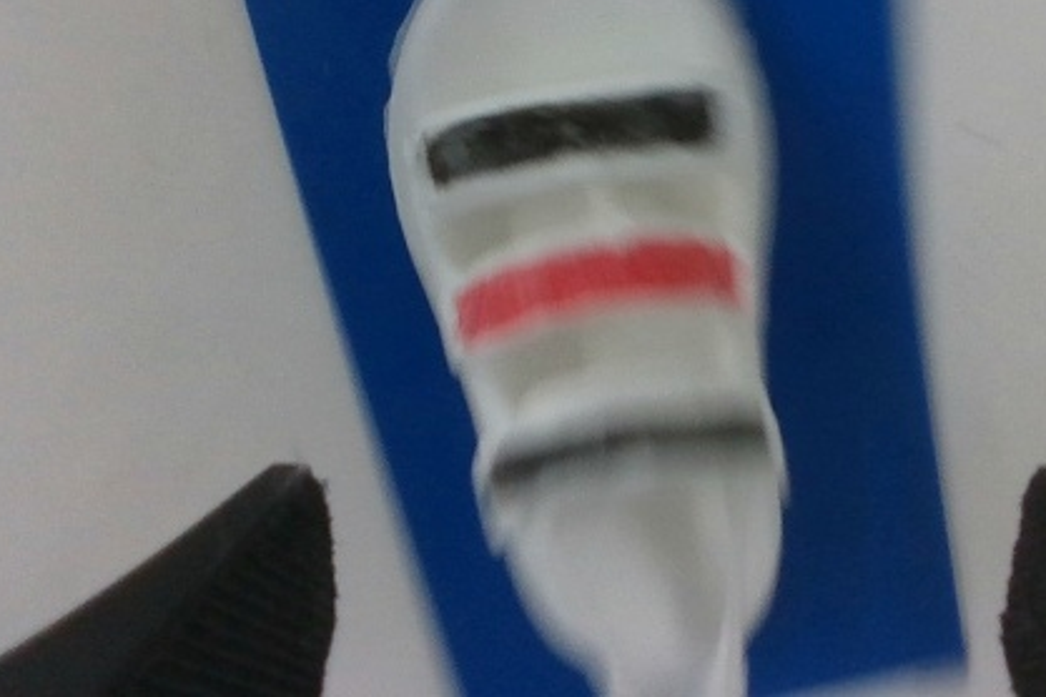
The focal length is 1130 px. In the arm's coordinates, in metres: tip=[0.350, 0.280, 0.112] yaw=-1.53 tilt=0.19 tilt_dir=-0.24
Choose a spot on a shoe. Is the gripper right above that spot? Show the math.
Shoe: pixel (593, 332)
Spot straight below the gripper: (637, 389)
Gap right in the image ≈ -0.007 m
Gap up in the image ≈ 0.008 m
Image right, in the arm's axes = (cos(yaw), sin(yaw)) = (cos(-1.53), sin(-1.53)) = (0.041, -0.999)
Image up, in the arm's axes = (-sin(yaw), cos(yaw)) = (0.999, 0.041)
Move = gap right × image right + gap up × image up = -0.007 × (0.041, -0.999) + 0.008 × (0.999, 0.041) = (0.008, 0.007) m
Target = tip + move = (0.350, 0.280) + (0.008, 0.007) = (0.358, 0.287) m
Length of the move = √(0.008² + 0.007²) = 0.011 m
Lined up (within 0.02 m)? 0.011 < 0.02, so yes
